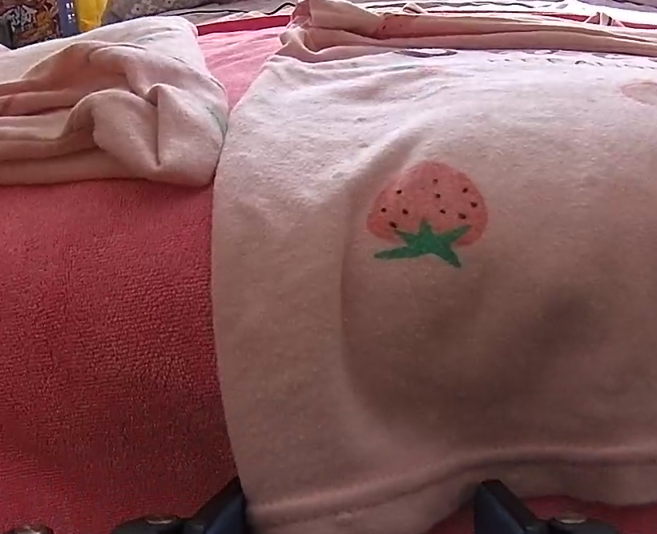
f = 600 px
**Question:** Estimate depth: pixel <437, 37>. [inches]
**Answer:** 13

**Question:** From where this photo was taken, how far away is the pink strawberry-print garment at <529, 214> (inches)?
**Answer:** 5

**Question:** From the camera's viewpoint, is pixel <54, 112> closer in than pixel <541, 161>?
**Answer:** No.

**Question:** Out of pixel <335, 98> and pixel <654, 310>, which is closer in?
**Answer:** pixel <654, 310>

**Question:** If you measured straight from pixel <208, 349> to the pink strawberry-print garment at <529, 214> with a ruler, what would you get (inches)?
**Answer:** 3

